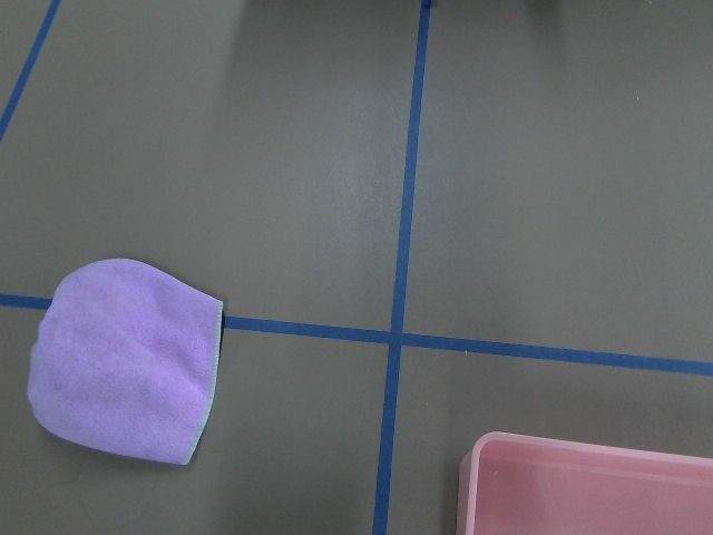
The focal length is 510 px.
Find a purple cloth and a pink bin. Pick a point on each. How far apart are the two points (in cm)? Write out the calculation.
Purple cloth: pixel (125, 365), depth ≈ 38.4 cm
Pink bin: pixel (526, 485), depth ≈ 37.6 cm
Difference across the image ≈ 30.9 cm
Depth difference = 38.4 - 37.6 = 0.8 cm
Total distance = sqrt(difference across the image^2 + depth difference^2) = sqrt(30.9^2 + 0.8^2) = 30.9 cm
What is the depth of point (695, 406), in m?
0.39
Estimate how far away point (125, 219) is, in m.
0.46
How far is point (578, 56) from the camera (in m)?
0.51
